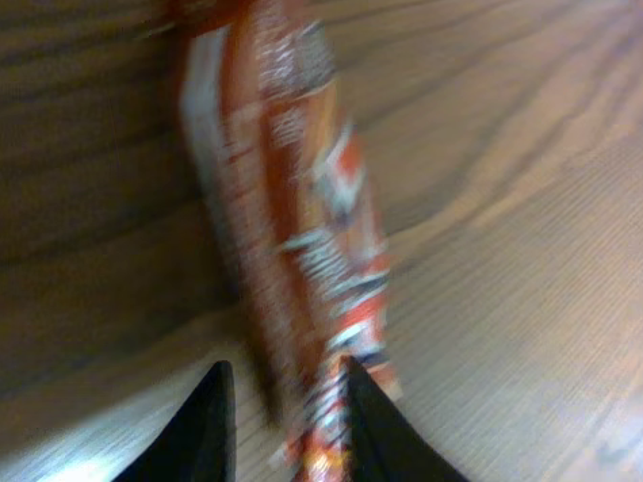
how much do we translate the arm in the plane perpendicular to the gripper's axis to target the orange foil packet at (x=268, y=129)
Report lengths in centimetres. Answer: 0.2 centimetres left, then 5.3 centimetres up.
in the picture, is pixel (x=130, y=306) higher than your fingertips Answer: Yes.
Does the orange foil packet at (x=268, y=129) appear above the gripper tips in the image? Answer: Yes.
